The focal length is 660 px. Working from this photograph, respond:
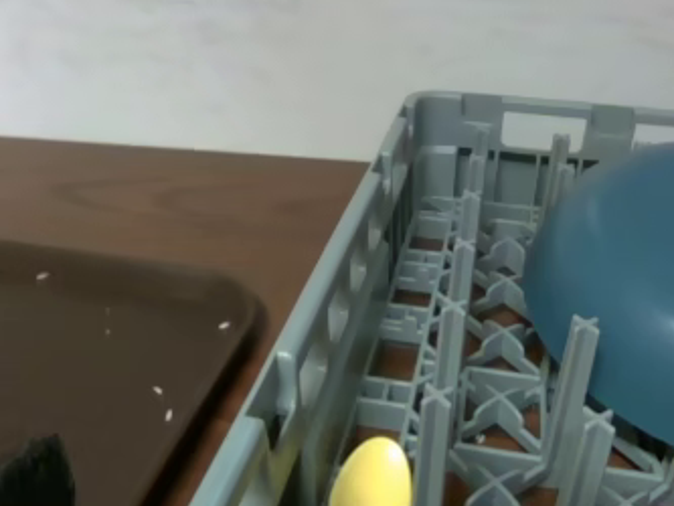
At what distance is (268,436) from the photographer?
0.217 m

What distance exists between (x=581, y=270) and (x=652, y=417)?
0.067 m

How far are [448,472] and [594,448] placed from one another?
101 mm

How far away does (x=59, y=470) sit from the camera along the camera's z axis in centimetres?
9.6

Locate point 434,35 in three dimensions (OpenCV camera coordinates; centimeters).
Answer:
(8.2, -18.2, 54.4)

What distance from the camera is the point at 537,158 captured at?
0.488 meters

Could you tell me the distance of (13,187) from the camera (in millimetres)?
576

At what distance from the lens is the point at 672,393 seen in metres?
0.245

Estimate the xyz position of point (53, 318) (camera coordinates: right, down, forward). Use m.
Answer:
(-0.170, 0.040, 0.408)

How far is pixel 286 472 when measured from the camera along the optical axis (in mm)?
230

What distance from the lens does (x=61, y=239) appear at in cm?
49.6

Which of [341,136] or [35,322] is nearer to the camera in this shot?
[35,322]

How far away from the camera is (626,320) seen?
257mm

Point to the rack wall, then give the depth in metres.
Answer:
(328, 343), 0.276 metres

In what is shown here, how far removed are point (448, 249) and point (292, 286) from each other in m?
0.109

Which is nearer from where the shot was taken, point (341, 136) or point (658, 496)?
point (658, 496)

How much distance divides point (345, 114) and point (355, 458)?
1.268 ft

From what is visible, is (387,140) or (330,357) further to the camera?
(387,140)
